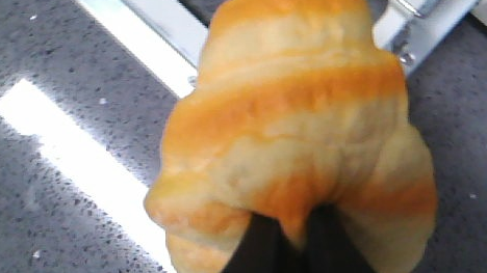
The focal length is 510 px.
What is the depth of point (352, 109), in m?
0.12
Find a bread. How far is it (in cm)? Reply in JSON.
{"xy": [291, 123], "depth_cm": 11.1}
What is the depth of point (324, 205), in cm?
11.2
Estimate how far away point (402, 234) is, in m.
0.12
